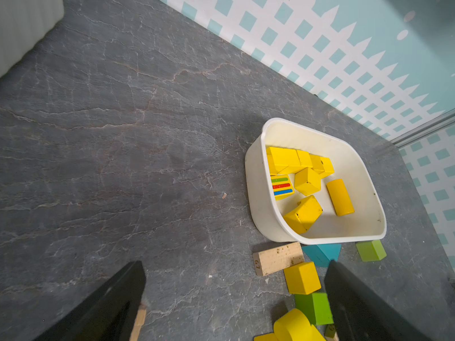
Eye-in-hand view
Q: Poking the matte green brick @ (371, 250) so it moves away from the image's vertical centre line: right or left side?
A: left
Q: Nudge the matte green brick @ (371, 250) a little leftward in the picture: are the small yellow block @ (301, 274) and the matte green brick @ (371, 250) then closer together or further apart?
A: closer together
